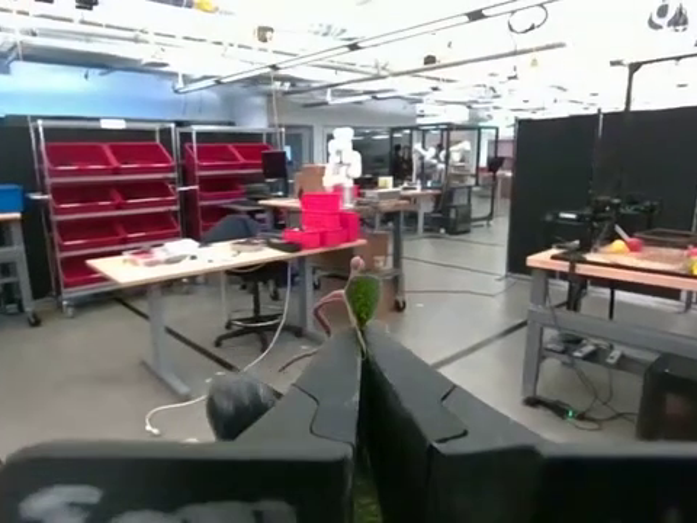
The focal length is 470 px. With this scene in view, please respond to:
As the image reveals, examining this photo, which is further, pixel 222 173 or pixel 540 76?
pixel 540 76

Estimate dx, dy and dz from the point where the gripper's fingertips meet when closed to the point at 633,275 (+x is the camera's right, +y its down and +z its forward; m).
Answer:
(1.324, 0.046, 2.189)

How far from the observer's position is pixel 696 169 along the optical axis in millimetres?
3565

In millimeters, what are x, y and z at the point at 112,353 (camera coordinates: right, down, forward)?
(-1655, 646, 3144)

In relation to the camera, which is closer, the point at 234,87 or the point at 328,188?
the point at 328,188

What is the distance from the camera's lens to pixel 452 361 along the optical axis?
3.157 metres

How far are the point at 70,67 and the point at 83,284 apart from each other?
220.8 centimetres

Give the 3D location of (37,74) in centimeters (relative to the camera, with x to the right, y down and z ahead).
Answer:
(-293.5, -175.9, 415.7)

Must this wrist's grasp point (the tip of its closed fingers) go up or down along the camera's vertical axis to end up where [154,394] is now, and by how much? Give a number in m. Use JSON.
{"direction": "down", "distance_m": 0.759}

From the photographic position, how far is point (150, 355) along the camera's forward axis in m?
3.162

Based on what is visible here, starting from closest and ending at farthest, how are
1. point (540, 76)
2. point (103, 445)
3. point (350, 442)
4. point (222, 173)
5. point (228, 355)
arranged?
point (103, 445), point (350, 442), point (228, 355), point (222, 173), point (540, 76)

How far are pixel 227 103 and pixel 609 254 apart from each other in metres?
4.530

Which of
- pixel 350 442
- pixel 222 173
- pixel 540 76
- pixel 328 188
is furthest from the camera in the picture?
pixel 540 76

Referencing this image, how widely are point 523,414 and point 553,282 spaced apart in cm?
84.2

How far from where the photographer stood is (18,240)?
3530 mm

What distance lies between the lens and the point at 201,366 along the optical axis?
3.026 m

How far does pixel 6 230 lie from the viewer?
3532 millimetres

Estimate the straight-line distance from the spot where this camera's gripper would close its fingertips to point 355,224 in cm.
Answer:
327.0

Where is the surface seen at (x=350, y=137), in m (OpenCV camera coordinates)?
(0.007, -0.925, 3.519)

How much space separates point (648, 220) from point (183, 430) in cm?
290.2

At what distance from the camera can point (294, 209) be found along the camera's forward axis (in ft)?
11.896

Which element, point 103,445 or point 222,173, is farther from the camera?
point 222,173

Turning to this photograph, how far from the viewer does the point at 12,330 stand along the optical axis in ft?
11.494

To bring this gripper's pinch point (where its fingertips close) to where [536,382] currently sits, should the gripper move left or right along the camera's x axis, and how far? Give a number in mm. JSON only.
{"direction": "right", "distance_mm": 1043}

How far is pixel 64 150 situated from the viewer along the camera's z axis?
3751 millimetres

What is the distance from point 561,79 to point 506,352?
342.9 centimetres

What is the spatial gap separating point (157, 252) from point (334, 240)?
3.808 feet
